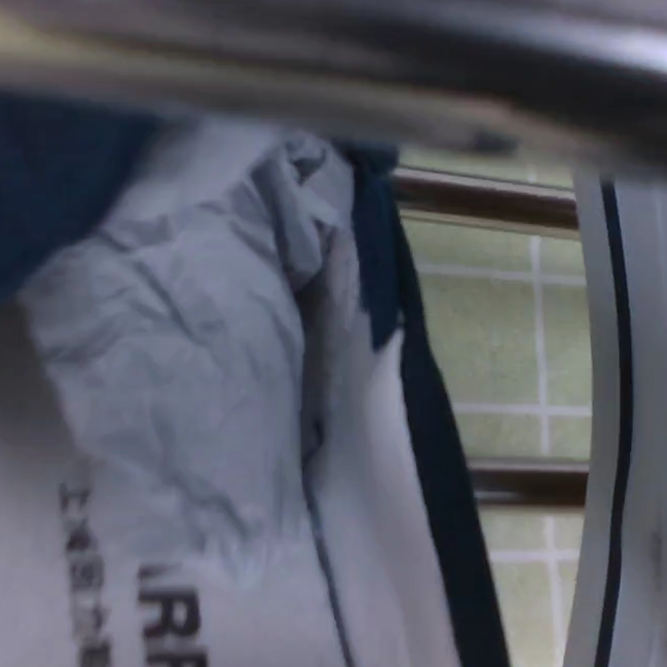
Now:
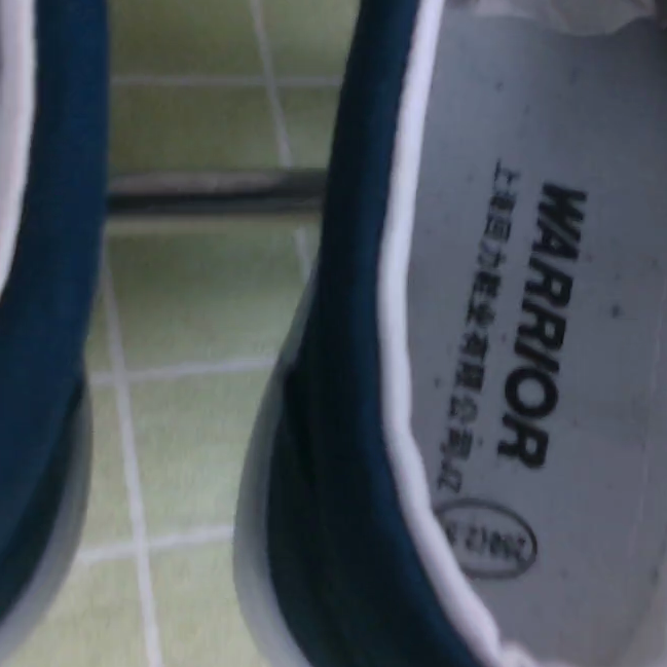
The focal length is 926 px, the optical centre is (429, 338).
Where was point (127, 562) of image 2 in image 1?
out of view
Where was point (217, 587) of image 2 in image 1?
out of view
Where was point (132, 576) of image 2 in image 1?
out of view
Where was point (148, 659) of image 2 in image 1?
out of view
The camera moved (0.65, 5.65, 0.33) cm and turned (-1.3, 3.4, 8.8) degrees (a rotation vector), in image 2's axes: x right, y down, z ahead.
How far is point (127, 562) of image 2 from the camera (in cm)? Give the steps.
Match in image 1: out of view, so can't triangulate
Estimated depth: about 20.2 cm
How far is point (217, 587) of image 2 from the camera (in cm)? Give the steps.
Match in image 1: out of view, so can't triangulate
Estimated depth: about 20.6 cm
